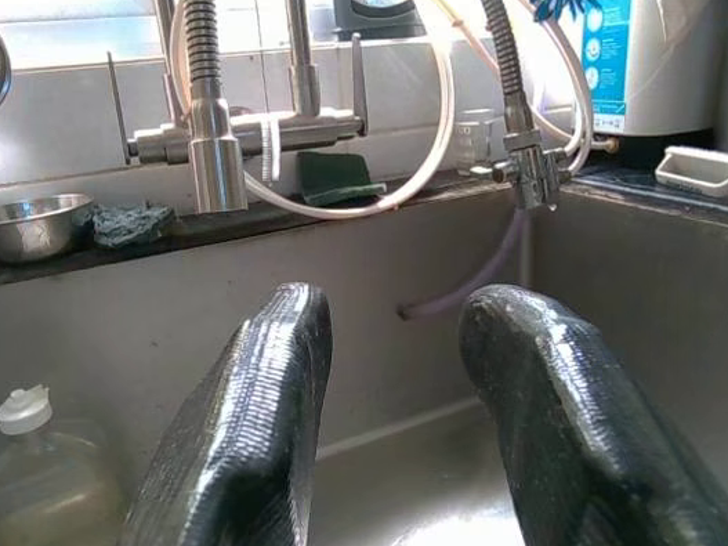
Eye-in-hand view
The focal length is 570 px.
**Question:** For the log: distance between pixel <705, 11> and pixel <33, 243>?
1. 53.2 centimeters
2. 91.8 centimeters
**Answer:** 1.

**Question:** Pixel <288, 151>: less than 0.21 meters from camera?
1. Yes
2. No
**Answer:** 2.

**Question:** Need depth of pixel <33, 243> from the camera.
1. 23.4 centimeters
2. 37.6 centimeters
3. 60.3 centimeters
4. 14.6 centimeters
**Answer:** 2.

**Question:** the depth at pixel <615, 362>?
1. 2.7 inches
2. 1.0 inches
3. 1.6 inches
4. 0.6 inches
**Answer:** 1.

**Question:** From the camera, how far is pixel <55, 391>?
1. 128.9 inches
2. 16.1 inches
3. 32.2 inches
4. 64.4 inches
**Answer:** 2.

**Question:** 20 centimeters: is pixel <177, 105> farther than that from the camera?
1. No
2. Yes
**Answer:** 2.

